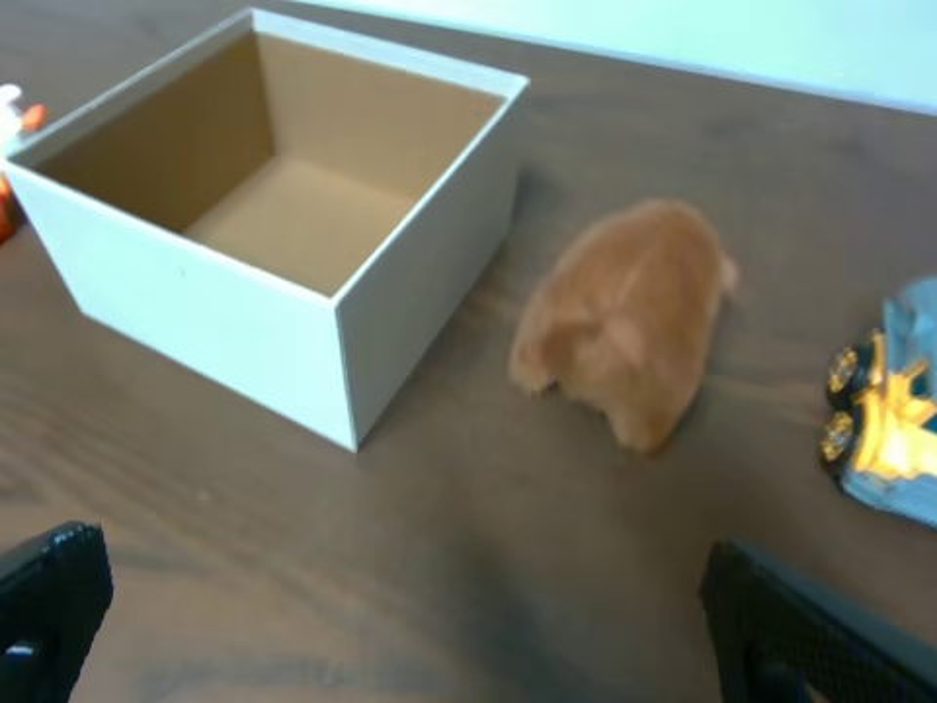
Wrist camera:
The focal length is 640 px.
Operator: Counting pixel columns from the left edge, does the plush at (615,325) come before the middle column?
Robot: no
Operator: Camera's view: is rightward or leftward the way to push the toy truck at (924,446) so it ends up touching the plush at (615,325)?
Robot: leftward
